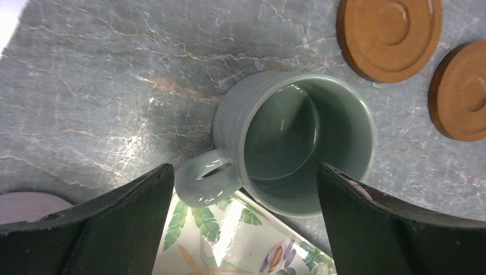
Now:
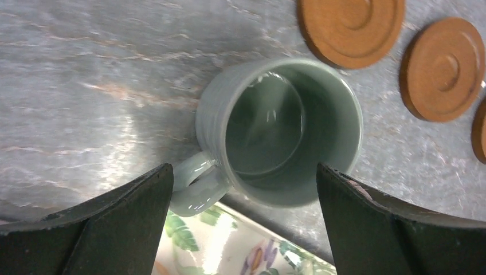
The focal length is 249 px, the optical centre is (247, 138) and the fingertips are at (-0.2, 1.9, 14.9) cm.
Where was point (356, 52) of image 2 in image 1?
[390, 67]
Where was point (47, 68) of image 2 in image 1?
[107, 60]
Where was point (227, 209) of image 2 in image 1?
[253, 205]
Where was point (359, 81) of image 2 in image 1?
[390, 95]
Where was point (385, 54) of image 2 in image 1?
[417, 71]
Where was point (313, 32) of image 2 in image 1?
[351, 45]
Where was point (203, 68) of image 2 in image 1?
[245, 70]
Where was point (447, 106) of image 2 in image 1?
[474, 126]
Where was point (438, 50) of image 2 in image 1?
[470, 71]
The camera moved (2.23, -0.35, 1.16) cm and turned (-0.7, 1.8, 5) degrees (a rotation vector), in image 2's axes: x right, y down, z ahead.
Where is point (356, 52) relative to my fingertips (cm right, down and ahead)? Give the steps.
Same point in image 1: (390, 67)
Lens distortion: small
With the camera's turn undone = (390, 67) rotated by (0.7, -1.8, -5) degrees = (374, 53)
Parallax in x = 374 - 356 = 18 px
Pixels from centre = 374 - 247 = 127 px
Depth = (focal length · move right - pixels from centre · move ahead) / parallax = (249 · 2.23 - 127 · 1.16) / 18 = (555.27 - 147.32) / 18 = 407.95 / 18 = 22.7 cm
Right of the camera ≈ 10.1 cm
Down from the camera ≈ -7.9 cm
Offset = (right, down, depth) - fingertips = (10.1, -7.9, 22.7) - (-0.2, 1.9, 14.9) = (10.3, -9.8, 7.8) cm
Between the fingers? no
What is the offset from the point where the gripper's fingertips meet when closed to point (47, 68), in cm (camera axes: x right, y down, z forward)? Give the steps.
Same point in image 1: (107, 60)
Lens distortion: small
With the camera's turn undone = (107, 60) rotated by (0.7, -1.8, -5) degrees = (89, 68)
Parallax in x = 89 - 47 = 42 px
Pixels from centre = 89 - 247 = -158 px
Depth = (focal length · move right - pixels from centre · move ahead) / parallax = (249 · 2.23 - (-158) · 1.16) / 42 = (555.27 - (-183.28)) / 42 = 738.55 / 42 = 17.6 cm
Right of the camera ≈ -14.3 cm
Down from the camera ≈ -5.0 cm
Offset = (right, down, depth) - fingertips = (-14.3, -5.0, 17.6) - (-0.2, 1.9, 14.9) = (-14.1, -6.9, 2.7) cm
Between the fingers? no
